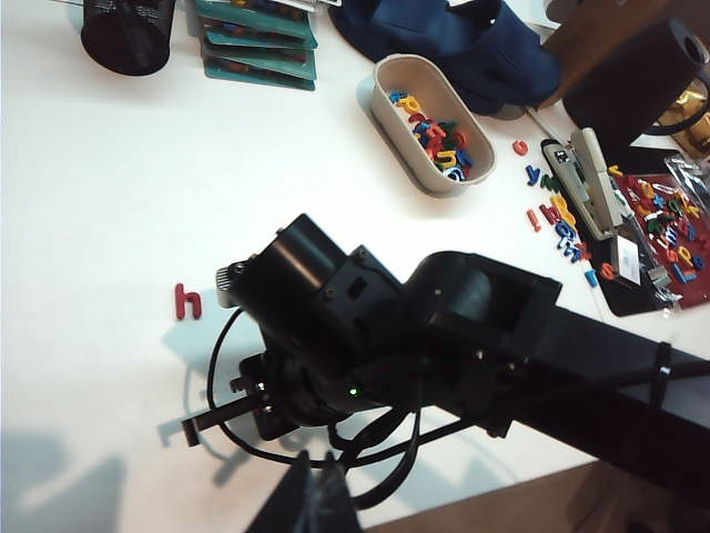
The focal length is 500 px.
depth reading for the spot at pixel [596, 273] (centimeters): 69.6
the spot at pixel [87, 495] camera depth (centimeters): 36.2
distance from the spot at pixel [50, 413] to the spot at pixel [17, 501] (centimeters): 6.1
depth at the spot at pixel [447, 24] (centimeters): 67.5
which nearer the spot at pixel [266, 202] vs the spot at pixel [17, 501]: spot at pixel [17, 501]
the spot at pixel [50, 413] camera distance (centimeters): 37.3
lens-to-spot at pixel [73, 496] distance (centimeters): 35.9
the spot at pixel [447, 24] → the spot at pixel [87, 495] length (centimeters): 65.7
